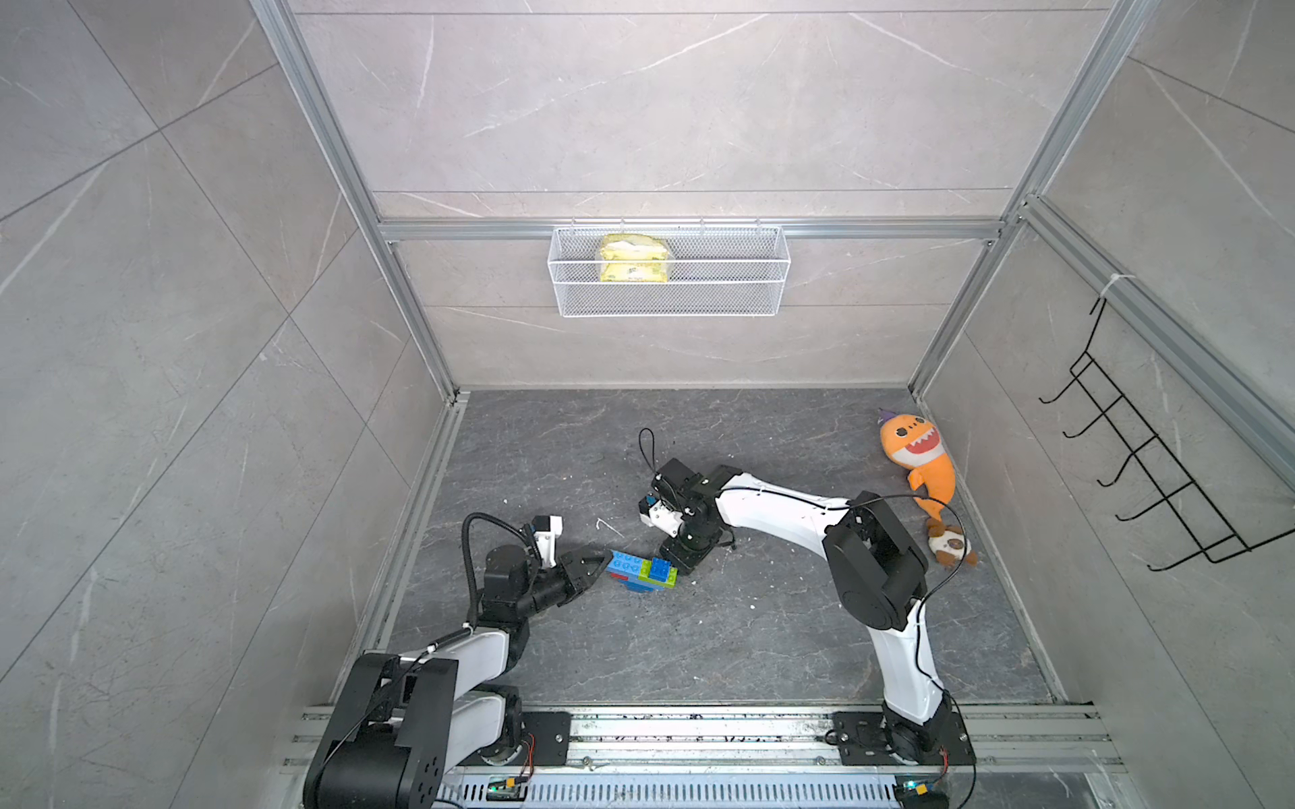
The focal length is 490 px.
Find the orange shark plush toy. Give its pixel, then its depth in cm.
(914, 444), 101.9 cm
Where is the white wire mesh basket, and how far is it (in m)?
(593, 272), 0.907 m
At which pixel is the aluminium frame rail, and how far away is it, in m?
(384, 223), 0.930 m
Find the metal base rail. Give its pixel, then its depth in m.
(792, 756), 0.741 m
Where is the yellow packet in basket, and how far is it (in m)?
(614, 247), 0.880 m
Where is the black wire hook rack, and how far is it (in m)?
(1086, 371), 0.773 m
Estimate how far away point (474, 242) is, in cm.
97.0
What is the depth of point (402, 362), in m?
1.06
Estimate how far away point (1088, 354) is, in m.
0.77
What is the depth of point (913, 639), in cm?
57.3
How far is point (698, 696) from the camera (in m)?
0.80
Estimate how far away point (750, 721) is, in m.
0.78
